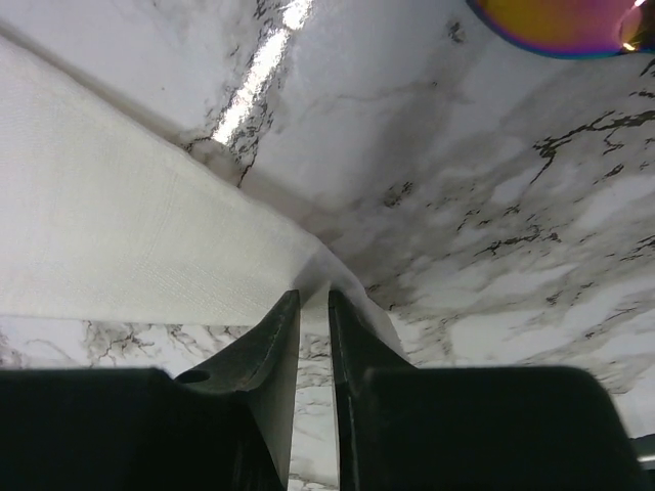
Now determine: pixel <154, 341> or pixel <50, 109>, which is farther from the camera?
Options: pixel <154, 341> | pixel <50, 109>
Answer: pixel <154, 341>
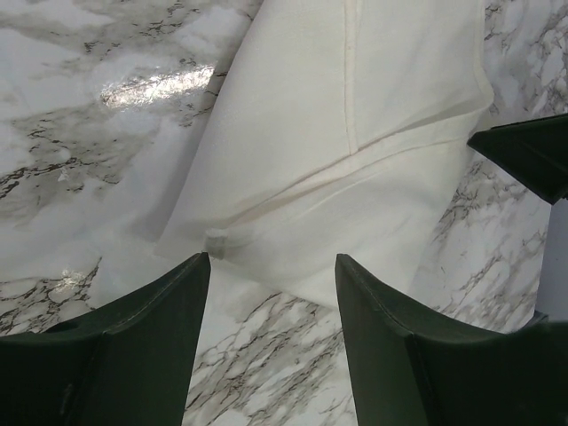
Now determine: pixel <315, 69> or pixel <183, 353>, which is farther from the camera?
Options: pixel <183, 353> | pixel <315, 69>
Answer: pixel <315, 69>
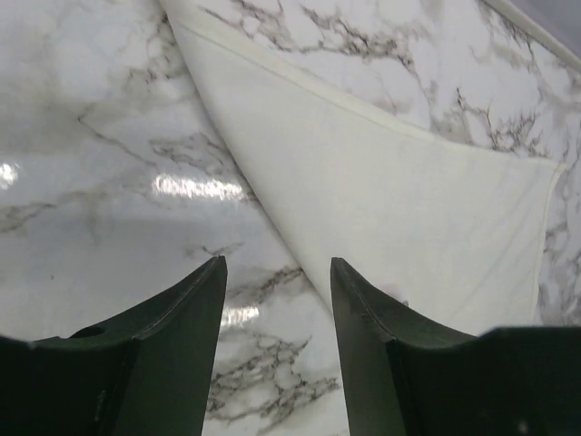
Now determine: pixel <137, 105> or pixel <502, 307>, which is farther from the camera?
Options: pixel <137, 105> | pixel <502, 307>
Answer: pixel <502, 307>
